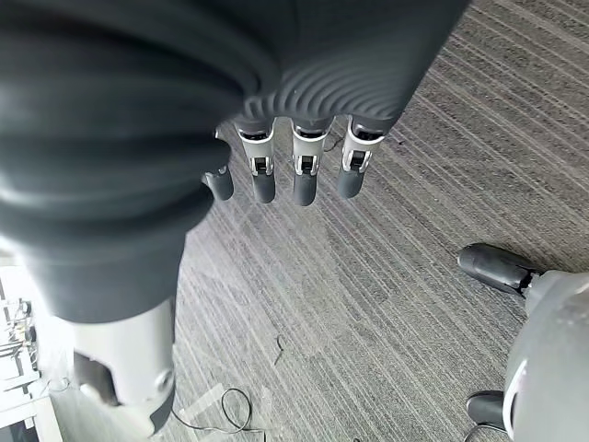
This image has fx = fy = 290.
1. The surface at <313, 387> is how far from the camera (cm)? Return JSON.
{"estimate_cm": 74.8}
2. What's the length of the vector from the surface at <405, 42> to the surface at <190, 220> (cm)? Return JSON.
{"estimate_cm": 6.3}
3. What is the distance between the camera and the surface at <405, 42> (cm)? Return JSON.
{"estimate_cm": 6.6}
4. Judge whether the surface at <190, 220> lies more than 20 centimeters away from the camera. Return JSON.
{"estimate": false}
